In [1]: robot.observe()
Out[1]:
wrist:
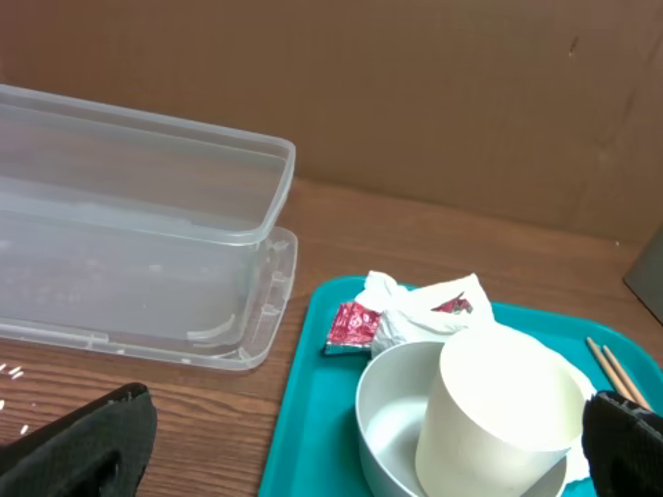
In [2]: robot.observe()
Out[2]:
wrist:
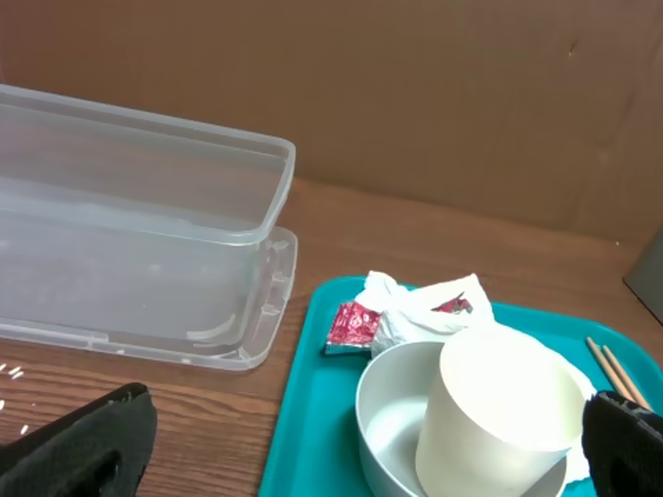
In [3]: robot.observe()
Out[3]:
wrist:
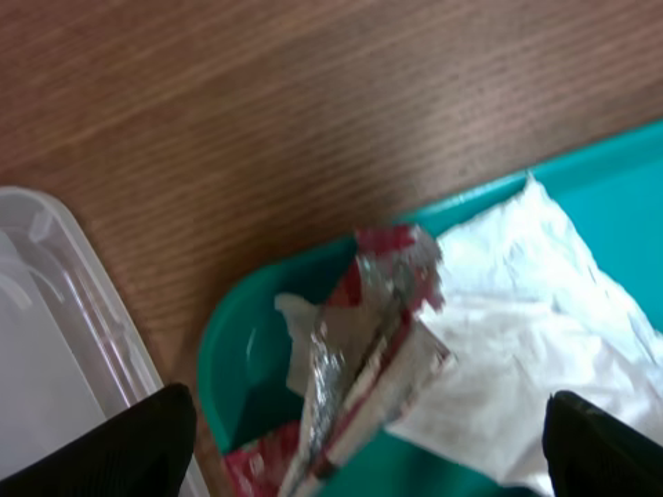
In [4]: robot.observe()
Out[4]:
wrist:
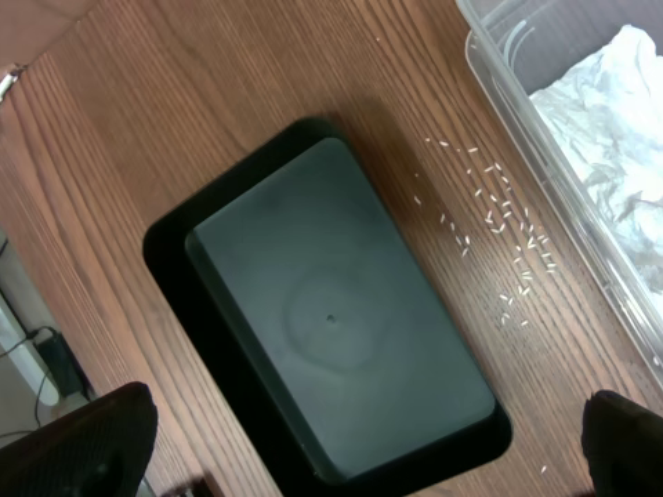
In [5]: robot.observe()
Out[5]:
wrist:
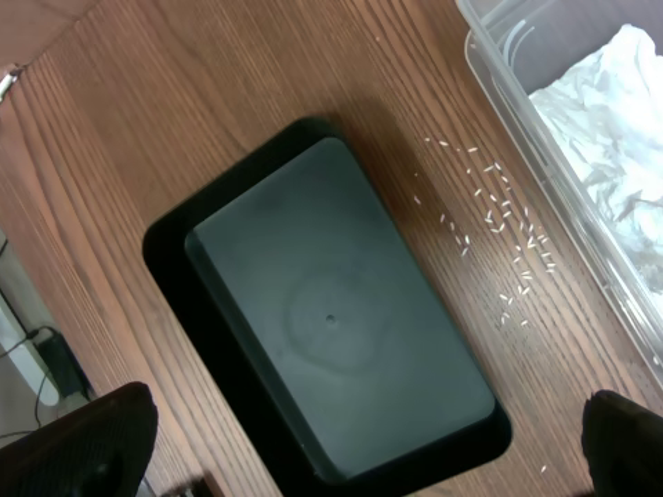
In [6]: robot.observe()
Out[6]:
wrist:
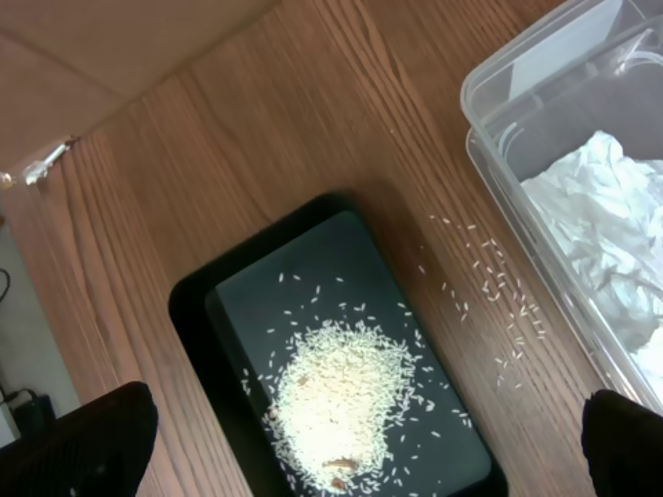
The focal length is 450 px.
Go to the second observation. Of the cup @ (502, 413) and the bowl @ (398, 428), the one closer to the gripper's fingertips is the cup.
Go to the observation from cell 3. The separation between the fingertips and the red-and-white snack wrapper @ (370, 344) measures 2.8 cm.
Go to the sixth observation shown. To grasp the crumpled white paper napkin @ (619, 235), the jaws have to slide right.
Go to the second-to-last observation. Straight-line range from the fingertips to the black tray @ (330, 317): 26.9 cm.
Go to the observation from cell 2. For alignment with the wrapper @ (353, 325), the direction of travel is left.
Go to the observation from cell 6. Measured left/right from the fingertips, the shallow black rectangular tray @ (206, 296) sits 15.2 cm to the left.
